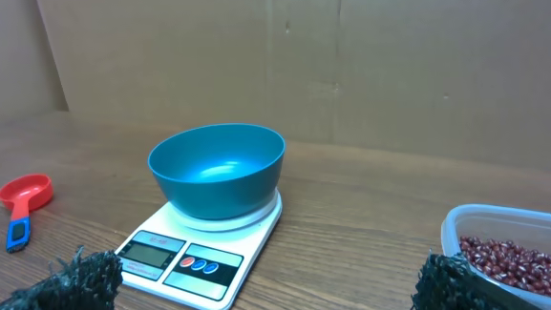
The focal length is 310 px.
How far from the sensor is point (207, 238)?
35.2cm

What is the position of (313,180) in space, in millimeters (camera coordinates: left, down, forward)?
(-62, 42, 508)

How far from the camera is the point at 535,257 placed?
0.288m

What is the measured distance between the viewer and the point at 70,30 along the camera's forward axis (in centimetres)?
79.7

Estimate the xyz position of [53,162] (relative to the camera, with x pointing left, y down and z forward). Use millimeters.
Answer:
(445, 15, 612)

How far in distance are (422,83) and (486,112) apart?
0.114m

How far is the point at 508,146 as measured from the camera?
531mm

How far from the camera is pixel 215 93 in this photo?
70.7 centimetres

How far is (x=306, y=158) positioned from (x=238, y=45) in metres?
0.277

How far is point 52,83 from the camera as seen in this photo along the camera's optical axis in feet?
2.991

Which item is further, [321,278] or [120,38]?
[120,38]

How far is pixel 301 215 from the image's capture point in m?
0.425

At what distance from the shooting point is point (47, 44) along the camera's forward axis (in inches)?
34.53

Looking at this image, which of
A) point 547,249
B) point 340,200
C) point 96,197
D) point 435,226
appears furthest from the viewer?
point 96,197

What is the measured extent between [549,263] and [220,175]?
37.7cm

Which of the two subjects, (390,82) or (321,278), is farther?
(390,82)

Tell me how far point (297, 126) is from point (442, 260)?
585mm

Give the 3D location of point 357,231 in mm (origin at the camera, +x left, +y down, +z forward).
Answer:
(-104, 97, 392)

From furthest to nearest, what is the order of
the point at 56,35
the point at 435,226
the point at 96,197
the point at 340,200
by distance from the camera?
the point at 56,35 → the point at 96,197 → the point at 340,200 → the point at 435,226

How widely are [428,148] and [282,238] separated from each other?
1.184ft

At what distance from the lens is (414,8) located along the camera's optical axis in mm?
504

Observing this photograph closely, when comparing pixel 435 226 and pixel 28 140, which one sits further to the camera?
pixel 28 140

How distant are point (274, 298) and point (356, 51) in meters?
0.445
